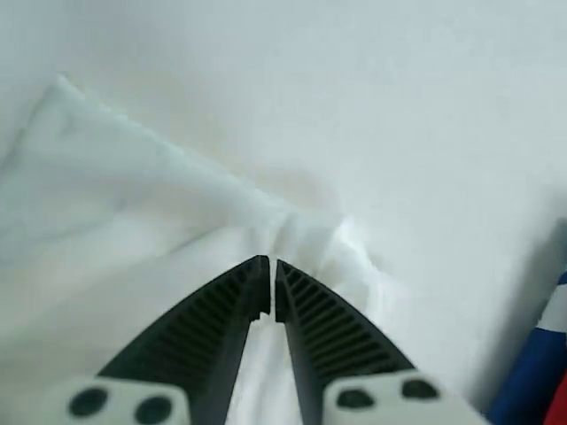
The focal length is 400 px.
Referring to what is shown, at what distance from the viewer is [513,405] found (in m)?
0.171

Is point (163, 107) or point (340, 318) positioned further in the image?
point (163, 107)

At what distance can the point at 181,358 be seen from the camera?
8.7 cm

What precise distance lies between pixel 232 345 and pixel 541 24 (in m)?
0.194

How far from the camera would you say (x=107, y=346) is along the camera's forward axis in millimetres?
177

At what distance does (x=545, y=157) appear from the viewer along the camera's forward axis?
0.601ft

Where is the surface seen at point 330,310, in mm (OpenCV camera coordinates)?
(10, 26, 105)

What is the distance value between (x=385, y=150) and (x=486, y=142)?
1.82 inches

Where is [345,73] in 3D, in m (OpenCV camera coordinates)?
(0.024, -0.062, 0.179)

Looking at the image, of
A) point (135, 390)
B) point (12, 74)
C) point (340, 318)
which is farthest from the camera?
point (12, 74)

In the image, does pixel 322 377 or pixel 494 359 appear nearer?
pixel 322 377

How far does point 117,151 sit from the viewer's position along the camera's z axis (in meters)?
0.176

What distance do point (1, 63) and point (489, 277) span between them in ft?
0.780

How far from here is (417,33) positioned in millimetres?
180

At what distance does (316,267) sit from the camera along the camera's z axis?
17.9 cm

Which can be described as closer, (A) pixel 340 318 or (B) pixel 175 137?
(A) pixel 340 318

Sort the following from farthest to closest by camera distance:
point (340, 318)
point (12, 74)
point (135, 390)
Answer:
point (12, 74)
point (340, 318)
point (135, 390)

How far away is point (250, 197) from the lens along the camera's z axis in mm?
178

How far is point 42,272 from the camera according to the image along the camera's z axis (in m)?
0.177

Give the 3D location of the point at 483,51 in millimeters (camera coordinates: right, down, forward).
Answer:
(87, -73, 181)

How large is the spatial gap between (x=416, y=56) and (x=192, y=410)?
0.552 feet

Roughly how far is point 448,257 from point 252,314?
105 millimetres

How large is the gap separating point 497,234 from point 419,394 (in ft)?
0.428
